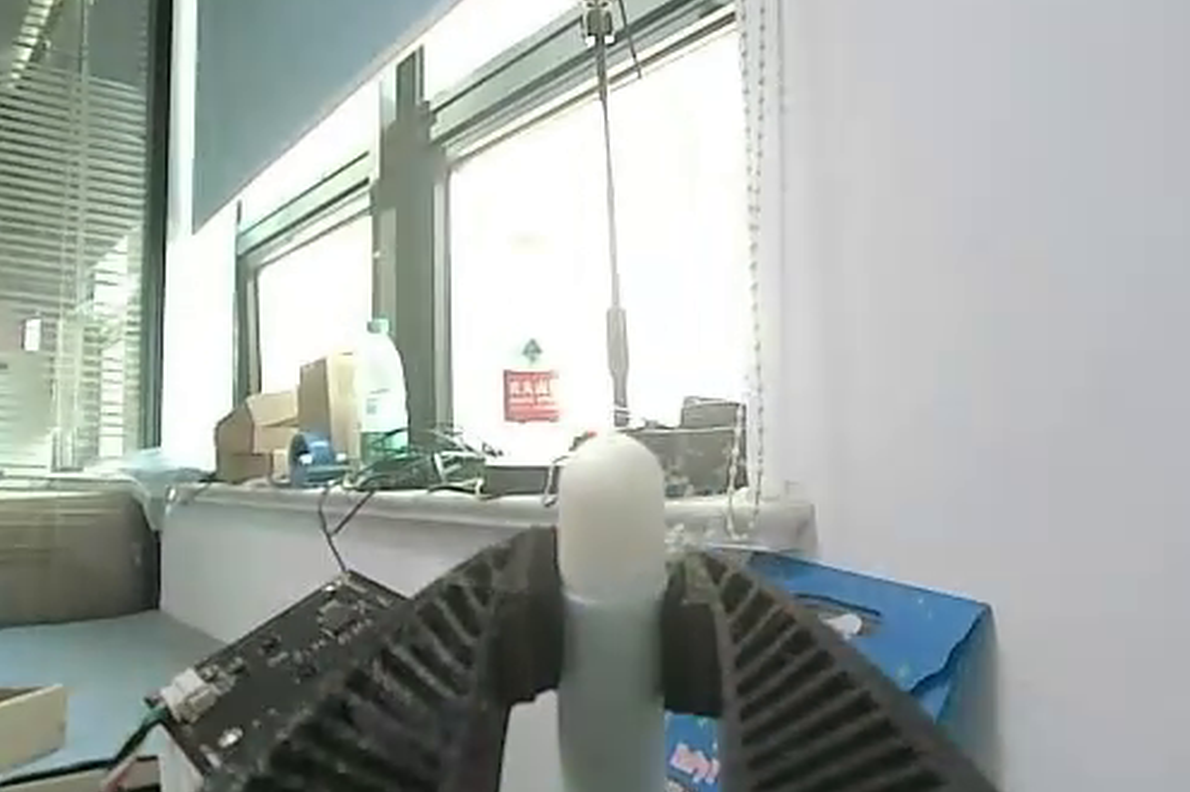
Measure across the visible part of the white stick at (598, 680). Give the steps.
Physical span ≈ 1.1 cm
Opposite edges: (562, 680), (658, 680)
Apparent span = 658 - 562 = 96 px
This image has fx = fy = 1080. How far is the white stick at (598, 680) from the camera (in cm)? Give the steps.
Depth = focal length · physical span / apparent span = 1080 · 1.1 / 96 = 12.4 cm
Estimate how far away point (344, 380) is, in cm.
181.9
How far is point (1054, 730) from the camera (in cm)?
55.3
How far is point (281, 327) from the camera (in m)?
2.472
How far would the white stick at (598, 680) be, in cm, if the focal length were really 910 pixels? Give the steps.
Depth = focal length · physical span / apparent span = 910 · 1.1 / 96 = 10.4 cm
